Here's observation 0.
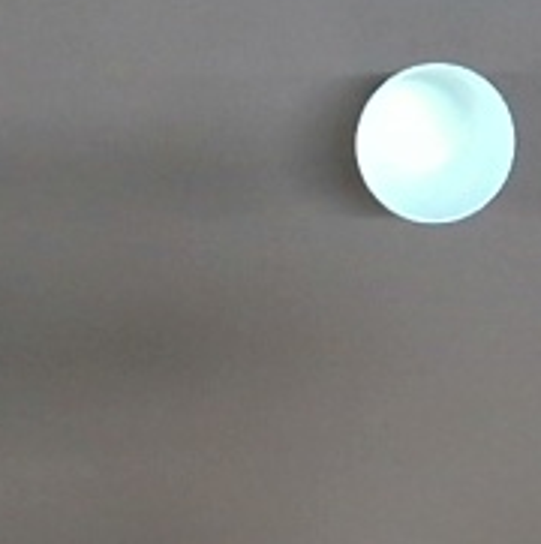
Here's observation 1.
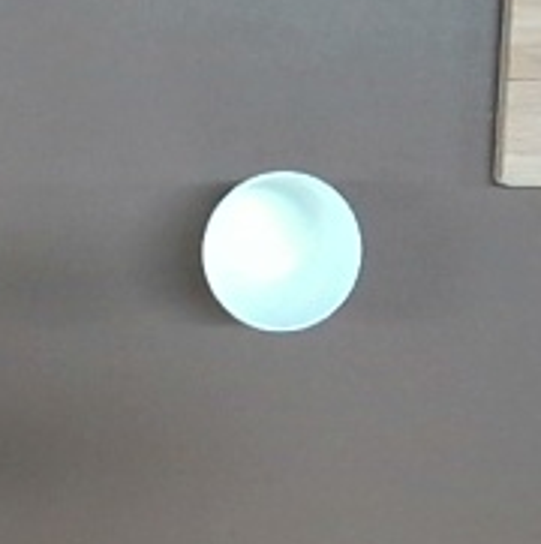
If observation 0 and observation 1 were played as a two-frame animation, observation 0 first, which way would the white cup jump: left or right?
Left
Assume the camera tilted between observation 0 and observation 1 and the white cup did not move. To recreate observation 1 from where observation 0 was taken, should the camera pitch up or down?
Up
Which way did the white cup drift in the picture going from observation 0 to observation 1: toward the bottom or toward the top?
Toward the bottom
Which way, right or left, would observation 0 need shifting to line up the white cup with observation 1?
Left
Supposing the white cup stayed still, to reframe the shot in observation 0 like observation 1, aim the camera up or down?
Up
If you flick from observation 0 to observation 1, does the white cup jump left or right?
Left
